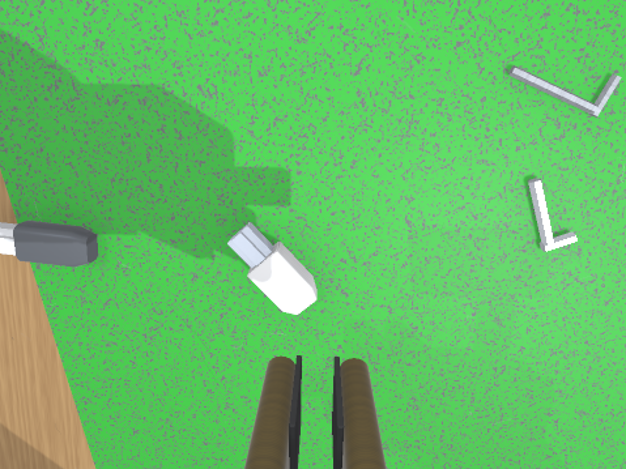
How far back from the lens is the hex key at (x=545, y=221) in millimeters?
Depth: 158 mm.

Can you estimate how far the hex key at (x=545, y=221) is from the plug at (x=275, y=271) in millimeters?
Around 114 mm.

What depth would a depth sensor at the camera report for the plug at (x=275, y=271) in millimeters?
Roughly 157 mm.

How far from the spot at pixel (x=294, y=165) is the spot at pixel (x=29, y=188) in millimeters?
My estimate is 114 mm.

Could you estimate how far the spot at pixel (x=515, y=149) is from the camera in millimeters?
154 mm.

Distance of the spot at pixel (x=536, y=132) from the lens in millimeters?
152 mm from the camera.

